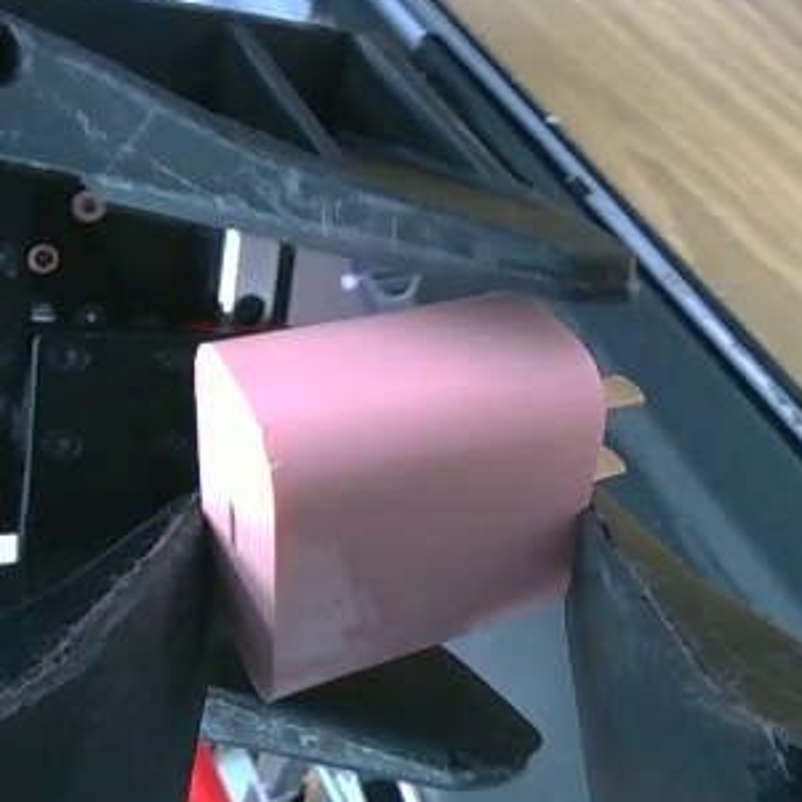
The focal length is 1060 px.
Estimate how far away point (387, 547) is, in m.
0.123
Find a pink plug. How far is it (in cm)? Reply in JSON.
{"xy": [403, 483], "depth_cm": 12.0}
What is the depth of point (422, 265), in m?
0.123
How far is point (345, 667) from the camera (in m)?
0.129
